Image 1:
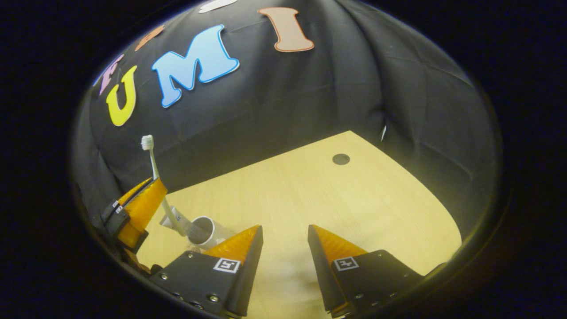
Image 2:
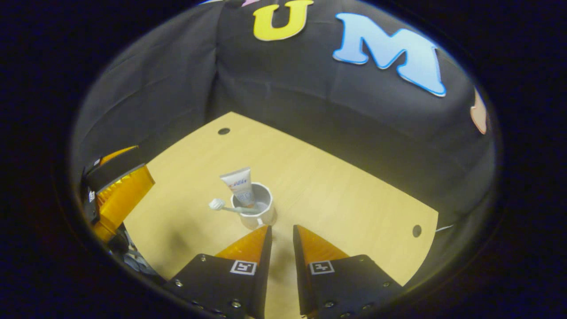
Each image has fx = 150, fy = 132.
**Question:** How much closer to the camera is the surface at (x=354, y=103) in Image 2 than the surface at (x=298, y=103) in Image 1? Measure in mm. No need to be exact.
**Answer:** 82 millimeters.

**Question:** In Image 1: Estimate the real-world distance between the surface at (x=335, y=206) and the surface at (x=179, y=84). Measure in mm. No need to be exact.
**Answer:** 658 millimeters.

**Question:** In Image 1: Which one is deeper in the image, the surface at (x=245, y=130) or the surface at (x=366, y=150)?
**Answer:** The surface at (x=245, y=130).

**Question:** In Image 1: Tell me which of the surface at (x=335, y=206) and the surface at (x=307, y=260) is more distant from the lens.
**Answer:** The surface at (x=335, y=206).

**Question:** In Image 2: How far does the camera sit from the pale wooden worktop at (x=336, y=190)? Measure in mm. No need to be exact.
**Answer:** 378 millimeters.

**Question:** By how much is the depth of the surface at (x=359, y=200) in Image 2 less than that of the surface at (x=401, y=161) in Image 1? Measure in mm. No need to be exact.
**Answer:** 122 millimeters.

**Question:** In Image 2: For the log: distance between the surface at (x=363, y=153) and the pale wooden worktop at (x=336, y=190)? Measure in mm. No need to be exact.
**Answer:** 199 millimeters.

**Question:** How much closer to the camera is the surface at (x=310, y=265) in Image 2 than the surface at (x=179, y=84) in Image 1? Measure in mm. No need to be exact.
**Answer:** 265 millimeters.

